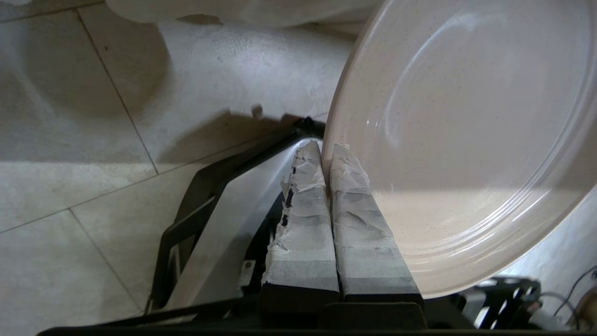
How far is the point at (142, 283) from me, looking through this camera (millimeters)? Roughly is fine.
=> about 762 mm
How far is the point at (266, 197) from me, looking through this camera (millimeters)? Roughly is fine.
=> about 503 mm
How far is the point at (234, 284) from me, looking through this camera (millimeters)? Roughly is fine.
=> about 532 mm
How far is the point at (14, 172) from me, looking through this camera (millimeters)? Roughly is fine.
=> about 552 mm
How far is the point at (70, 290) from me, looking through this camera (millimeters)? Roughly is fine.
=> about 683 mm
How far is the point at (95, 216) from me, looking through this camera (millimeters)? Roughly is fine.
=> about 646 mm
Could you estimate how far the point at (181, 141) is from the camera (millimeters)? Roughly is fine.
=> about 671 mm
